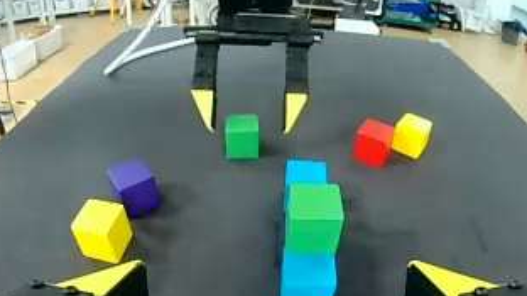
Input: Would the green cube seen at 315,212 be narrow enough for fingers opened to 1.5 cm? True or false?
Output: false
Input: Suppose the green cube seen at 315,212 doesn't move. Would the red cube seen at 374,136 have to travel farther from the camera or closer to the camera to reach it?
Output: closer
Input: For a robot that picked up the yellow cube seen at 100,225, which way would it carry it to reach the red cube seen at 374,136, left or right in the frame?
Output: right
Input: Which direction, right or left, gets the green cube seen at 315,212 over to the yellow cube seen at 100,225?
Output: left
